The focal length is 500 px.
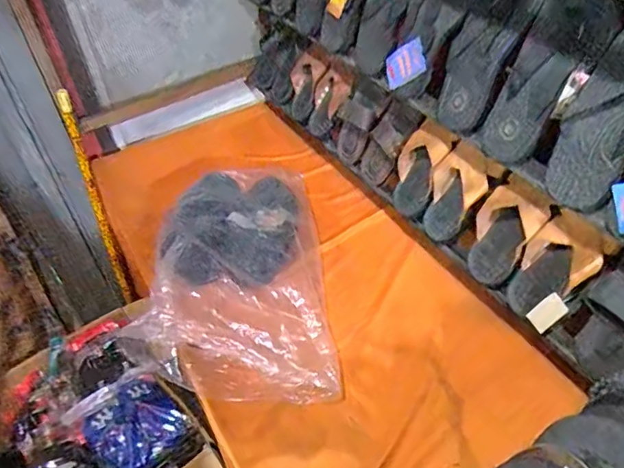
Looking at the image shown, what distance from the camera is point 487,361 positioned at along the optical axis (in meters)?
0.89

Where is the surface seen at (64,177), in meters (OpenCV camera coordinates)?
(-0.597, -0.137, 1.212)

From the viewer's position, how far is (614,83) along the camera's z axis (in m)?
0.59

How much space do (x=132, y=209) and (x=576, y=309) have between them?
1059 millimetres

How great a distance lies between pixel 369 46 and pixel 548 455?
706mm

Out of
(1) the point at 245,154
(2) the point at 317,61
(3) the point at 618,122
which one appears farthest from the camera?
(1) the point at 245,154

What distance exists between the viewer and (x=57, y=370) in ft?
4.32

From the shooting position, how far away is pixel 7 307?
119.2cm

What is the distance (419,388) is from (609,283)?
1.062 feet

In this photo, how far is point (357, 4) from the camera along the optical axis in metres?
0.92

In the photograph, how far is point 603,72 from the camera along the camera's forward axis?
0.60 meters

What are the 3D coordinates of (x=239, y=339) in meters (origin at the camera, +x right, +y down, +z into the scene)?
(-0.116, 0.169, 0.808)

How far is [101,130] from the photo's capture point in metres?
1.30

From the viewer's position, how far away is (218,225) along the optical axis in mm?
922

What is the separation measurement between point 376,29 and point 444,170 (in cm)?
27.9

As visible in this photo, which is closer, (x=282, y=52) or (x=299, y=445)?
(x=299, y=445)

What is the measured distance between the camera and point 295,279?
0.95m

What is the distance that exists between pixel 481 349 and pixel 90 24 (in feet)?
3.78

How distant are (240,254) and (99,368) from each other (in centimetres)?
66.6

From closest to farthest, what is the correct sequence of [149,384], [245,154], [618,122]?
[618,122] → [149,384] → [245,154]

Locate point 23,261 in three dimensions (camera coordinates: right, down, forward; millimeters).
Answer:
(-722, 68, 1257)

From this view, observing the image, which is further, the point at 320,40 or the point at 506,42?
the point at 320,40

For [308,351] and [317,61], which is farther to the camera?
[317,61]
